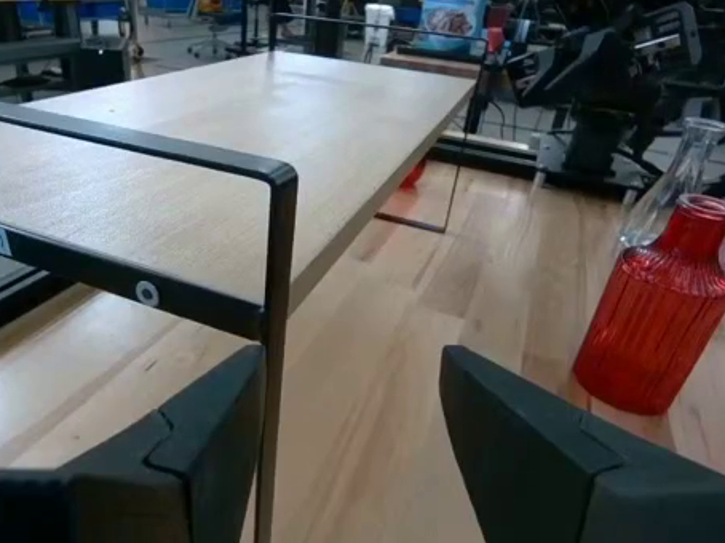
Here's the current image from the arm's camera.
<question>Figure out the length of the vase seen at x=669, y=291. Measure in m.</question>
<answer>It measures roughly 0.131 m.</answer>
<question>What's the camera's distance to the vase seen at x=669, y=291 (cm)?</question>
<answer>Roughly 27.8 cm from the viewpoint.</answer>
